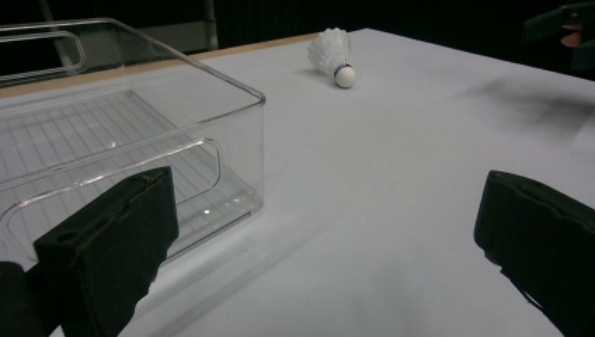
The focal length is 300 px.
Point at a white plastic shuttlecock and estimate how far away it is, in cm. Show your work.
Pixel: (329, 49)
Endpoints: (312, 63), (349, 57)
Size in pixels = sqrt((349 - 312)^2 + (63 - 57)^2) = 37 px
True size: about 5.1 cm
Depth = focal length * true size / size in pixels = 300 * 5.1 / 37 = 41.4 cm
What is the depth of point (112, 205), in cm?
6.8
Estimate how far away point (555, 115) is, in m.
0.362
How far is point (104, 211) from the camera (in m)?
0.066
